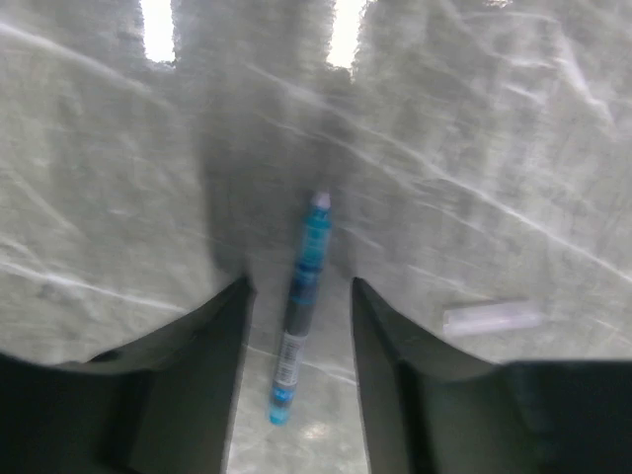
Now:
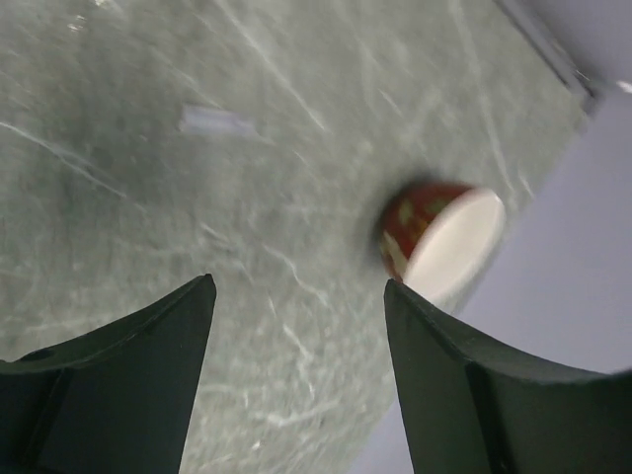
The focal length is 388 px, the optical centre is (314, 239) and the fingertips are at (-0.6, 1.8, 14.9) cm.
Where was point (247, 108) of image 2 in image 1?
[526, 290]
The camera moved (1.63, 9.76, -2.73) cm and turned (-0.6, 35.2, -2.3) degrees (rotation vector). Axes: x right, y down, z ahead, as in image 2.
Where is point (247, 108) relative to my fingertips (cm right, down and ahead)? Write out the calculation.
Same point in image 1: (526, 290)
Lens distortion: small
With the camera's turn undone = (526, 290) rotated by (0.6, -35.2, 2.3) degrees = (268, 283)
Parallax in y = 283 − 108 = 175 px
Pixels from centre = 283 − 239 = 44 px
Depth = (focal length × move down − pixels from centre × move ahead) ÷ parallax = (388 × 9.76 − 44 × (-2.73)) ÷ 175 = (3786.88 − (-120.12)) ÷ 175 = 3907 ÷ 175 = 22.3 cm
Right of the camera = (x − centre x) × depth ÷ focal length = (247 − 314) × 22.3 ÷ 388 = -3.9 cm
Down from the camera = (y − centre y) × depth ÷ focal length = (108 − 239) × 22.3 ÷ 388 = -7.5 cm
From the fingertips = (right, down, depth) − fingertips = (-3.9, -7.5, 22.3) − (-0.6, 1.8, 14.9) = (-3.3, -9.3, 7.4) cm
If I closed now, would that point be between the fingertips? no
